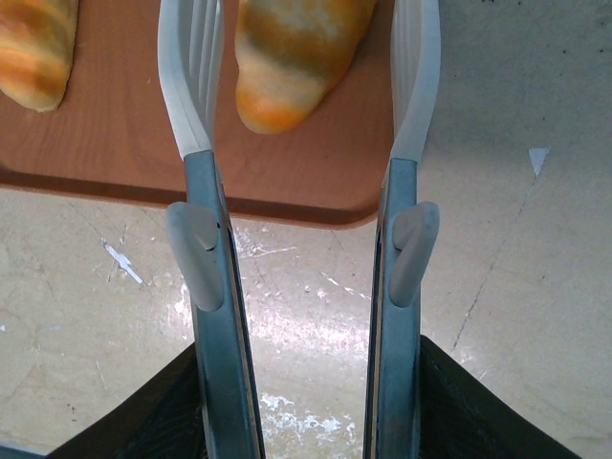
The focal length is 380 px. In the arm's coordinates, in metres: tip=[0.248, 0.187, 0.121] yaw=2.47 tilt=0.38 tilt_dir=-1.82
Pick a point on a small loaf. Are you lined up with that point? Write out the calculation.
Small loaf: pixel (292, 57)
Where the gripper would land: (346, 257)
Offset right in the picture ≈ -0.020 m
Offset up in the picture ≈ 0.096 m
Picture right, in the arm's axes = (cos(yaw), sin(yaw)) = (cos(2.47), sin(2.47)) = (-0.783, 0.622)
Picture up, in the arm's axes = (-sin(yaw), cos(yaw)) = (-0.622, -0.783)
Move = offset right × picture right + offset up × picture up = -0.020 × (-0.783, 0.622) + 0.096 × (-0.622, -0.783) = (-0.044, -0.088) m
New position = tip + move = (0.248, 0.187) + (-0.044, -0.088) = (0.204, 0.099) m
Length of the move = √((-0.044)² + (-0.088)²) = 0.098 m
Lined up (within 0.02 m)? 0.098 ≥ 0.02, so no
